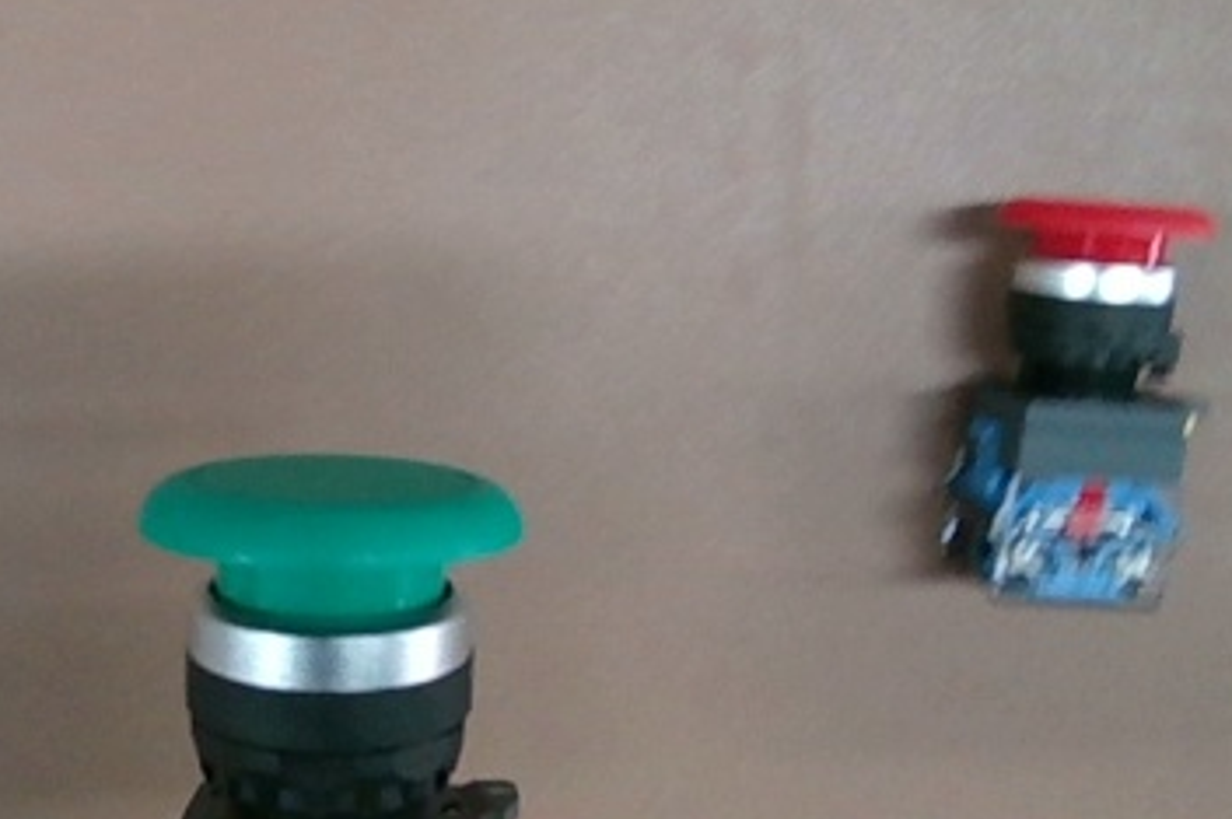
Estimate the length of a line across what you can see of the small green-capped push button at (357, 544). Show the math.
Actual size: about 3.5 cm
Edges: (155, 544), (512, 544)
Apparent size = 512 - 155 = 357 px
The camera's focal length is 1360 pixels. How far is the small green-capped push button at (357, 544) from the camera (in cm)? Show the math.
Distance = focal length * actual size / apparent size = 1360 * 3.5 / 357 = 13.3 cm
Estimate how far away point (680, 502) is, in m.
0.285
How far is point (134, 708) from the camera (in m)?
0.292
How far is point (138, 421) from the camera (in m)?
0.282
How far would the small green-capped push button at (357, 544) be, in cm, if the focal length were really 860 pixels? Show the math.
Distance = focal length * actual size / apparent size = 860 * 3.5 / 357 = 8.4 cm
